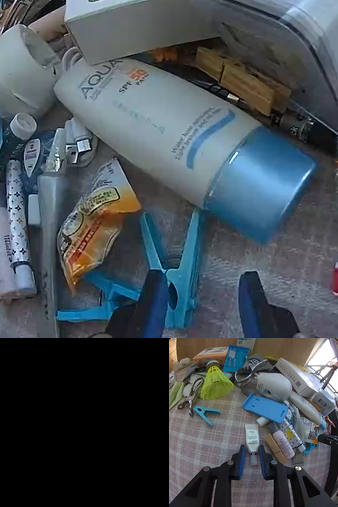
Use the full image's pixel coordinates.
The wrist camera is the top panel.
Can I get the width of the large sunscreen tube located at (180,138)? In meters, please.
Approx. 0.044 meters.
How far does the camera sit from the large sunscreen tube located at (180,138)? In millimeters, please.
Approx. 126 millimeters.
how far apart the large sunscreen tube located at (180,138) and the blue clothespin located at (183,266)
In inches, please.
Approx. 2.0 inches.
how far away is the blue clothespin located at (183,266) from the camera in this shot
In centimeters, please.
Approx. 13.4 centimeters.
